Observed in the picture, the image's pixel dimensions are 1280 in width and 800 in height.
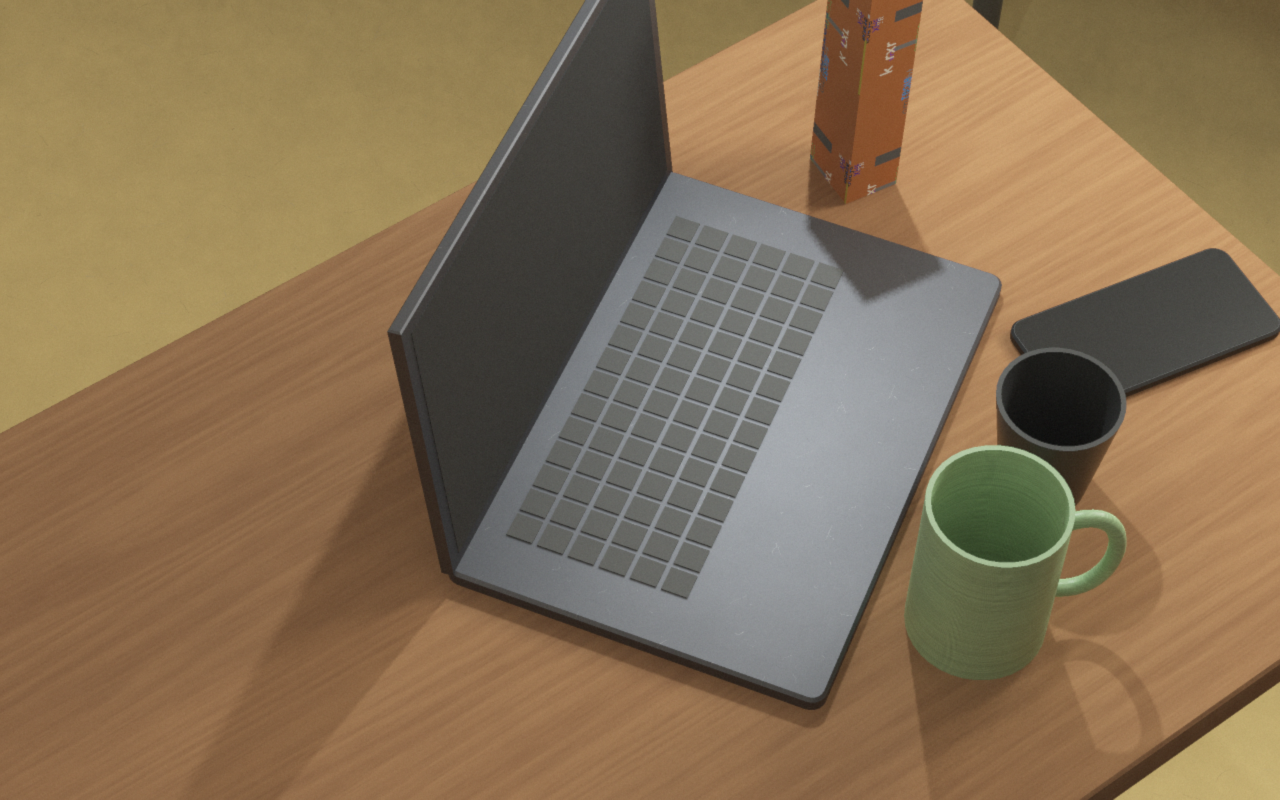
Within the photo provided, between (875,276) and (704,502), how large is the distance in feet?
0.671

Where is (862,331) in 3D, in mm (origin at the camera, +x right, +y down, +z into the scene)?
(135, -41, 1731)

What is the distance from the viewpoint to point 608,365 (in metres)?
1.708

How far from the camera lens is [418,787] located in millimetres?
1543

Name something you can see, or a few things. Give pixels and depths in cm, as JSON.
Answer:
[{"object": "laptop", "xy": [671, 385], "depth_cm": 170.0}, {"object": "cup", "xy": [1060, 411], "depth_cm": 167.1}]

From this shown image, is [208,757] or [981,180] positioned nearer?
[208,757]

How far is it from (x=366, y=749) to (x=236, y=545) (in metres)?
0.157

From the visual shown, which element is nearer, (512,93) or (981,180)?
(981,180)

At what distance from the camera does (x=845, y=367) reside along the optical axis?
1.713 meters

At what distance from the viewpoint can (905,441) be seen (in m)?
1.681

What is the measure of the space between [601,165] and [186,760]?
0.421 metres

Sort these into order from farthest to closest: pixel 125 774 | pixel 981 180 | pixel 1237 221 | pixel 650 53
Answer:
pixel 1237 221 → pixel 981 180 → pixel 650 53 → pixel 125 774

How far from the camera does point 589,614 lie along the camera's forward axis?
1.600 meters

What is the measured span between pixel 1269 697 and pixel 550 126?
42.30 inches

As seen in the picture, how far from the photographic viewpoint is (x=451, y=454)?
156.5 centimetres

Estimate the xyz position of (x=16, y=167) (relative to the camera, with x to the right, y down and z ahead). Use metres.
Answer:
(-0.593, -0.221, 2.722)

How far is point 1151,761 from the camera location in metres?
1.580

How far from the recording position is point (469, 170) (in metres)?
2.736
